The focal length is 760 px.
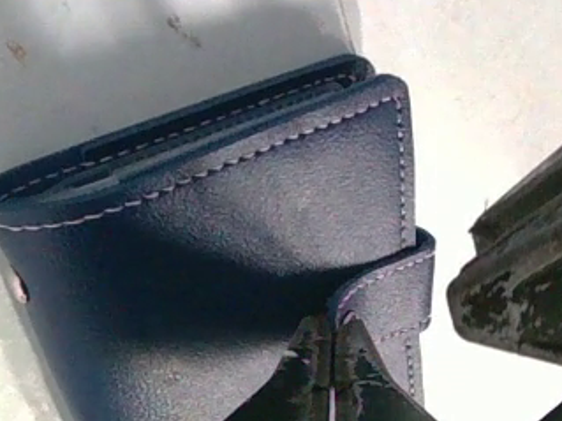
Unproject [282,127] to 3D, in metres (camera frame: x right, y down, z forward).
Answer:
(0.001, -0.014, 0.130)

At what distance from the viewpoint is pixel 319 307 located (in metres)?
0.152

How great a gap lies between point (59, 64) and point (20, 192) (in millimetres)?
21

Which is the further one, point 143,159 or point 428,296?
point 428,296

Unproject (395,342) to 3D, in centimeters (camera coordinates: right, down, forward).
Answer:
(2.6, 3.0, 16.8)

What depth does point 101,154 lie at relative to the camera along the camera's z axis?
0.129 meters

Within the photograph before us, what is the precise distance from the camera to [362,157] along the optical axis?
142 millimetres

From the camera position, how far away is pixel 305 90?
14.4 centimetres

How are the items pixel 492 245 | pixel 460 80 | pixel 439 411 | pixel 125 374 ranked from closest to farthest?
pixel 492 245
pixel 125 374
pixel 460 80
pixel 439 411

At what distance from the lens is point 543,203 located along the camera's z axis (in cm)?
11.3

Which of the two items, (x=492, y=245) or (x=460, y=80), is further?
(x=460, y=80)

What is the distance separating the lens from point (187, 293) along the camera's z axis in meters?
0.132

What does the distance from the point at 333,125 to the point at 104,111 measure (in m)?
0.039

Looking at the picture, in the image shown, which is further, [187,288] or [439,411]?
[439,411]

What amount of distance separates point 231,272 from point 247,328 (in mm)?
14

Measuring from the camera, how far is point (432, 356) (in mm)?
205

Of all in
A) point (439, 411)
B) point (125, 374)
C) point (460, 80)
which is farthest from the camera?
point (439, 411)

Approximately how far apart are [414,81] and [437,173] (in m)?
0.025

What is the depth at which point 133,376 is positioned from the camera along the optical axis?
134mm

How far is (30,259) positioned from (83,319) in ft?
0.043

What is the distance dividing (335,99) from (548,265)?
51 mm

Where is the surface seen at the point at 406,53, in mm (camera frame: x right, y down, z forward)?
(26, -32, 156)

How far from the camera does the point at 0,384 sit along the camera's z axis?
0.140 meters
